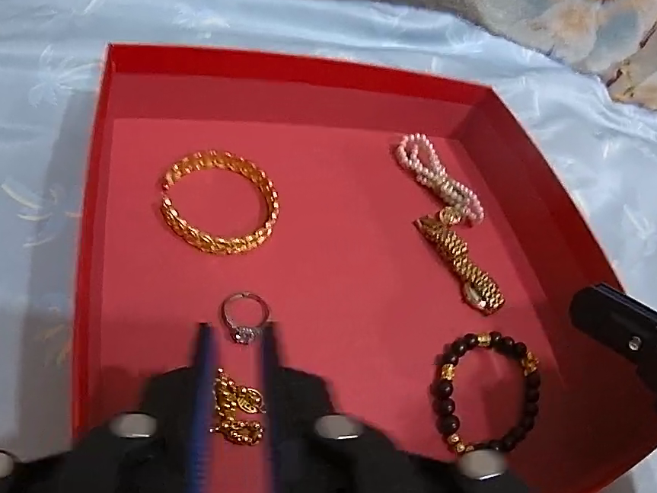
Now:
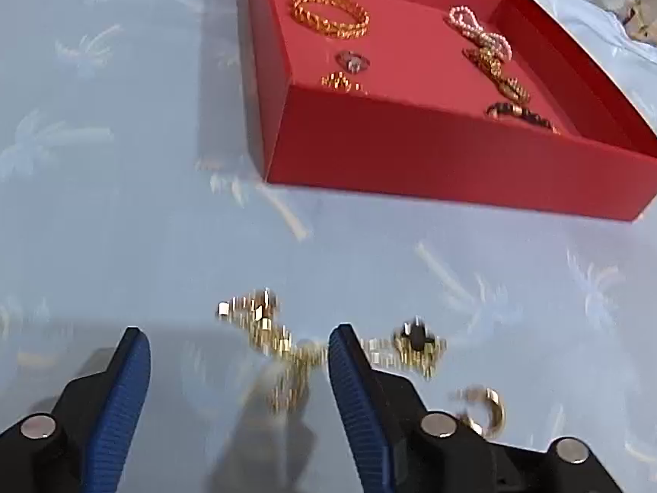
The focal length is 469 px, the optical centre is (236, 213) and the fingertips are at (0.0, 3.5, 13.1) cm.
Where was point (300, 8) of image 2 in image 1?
[166, 201]
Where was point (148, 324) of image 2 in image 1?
out of view
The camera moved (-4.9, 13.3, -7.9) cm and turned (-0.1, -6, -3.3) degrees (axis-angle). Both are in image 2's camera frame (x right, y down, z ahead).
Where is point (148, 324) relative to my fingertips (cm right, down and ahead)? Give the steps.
In image 1: out of view, so can't triangulate
Depth ≈ 14.0 cm
Right of the camera = (x − centre x) × depth ÷ focal length = (148 − 236) × 14.0 ÷ 469 = -2.6 cm
Down from the camera = (y − centre y) × depth ÷ focal length = (324 − 213) × 14.0 ÷ 469 = 3.3 cm
Offset = (right, down, depth) − fingertips = (-2.6, 3.3, 14.0) − (0.0, 3.5, 13.1) = (-2.6, -0.2, 0.9) cm
Between the fingers? maybe
